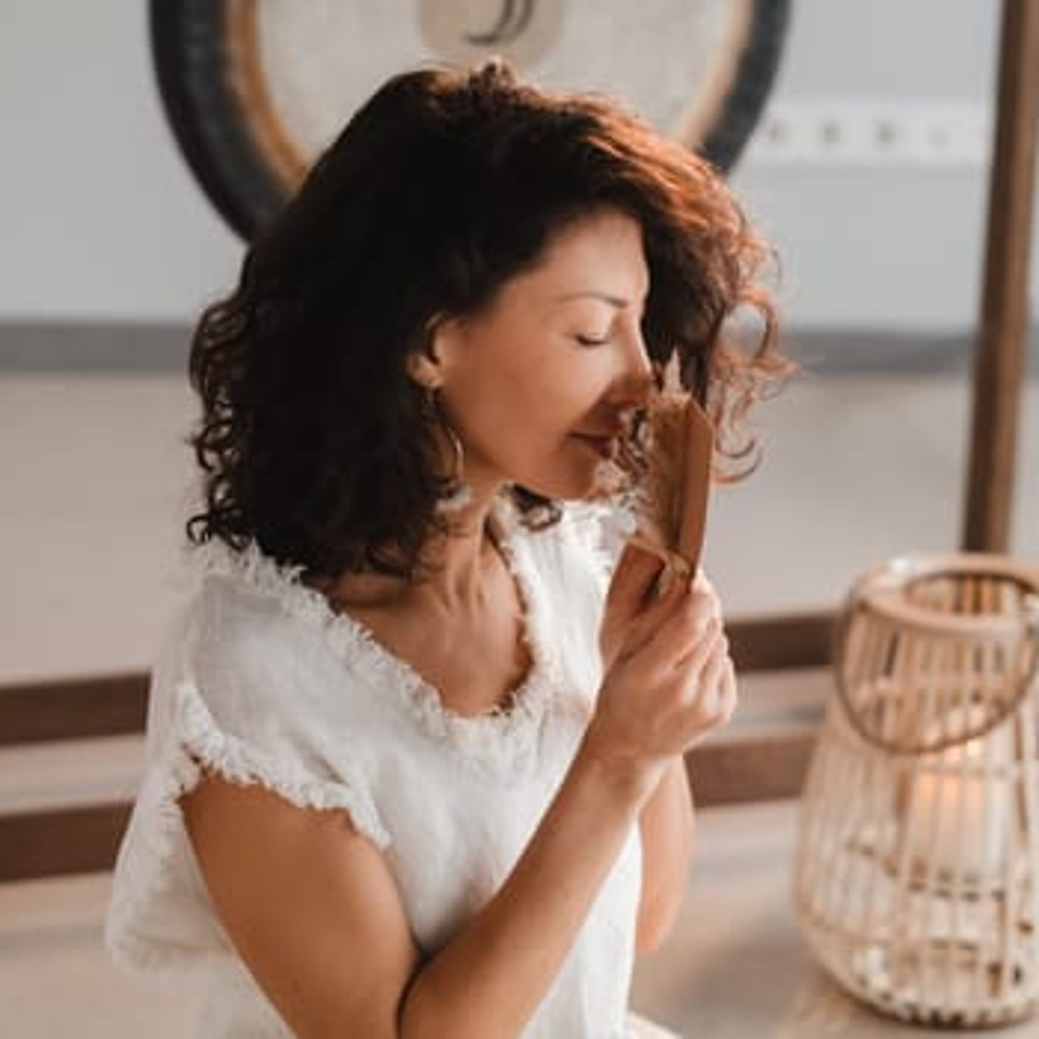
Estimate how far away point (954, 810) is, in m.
2.254
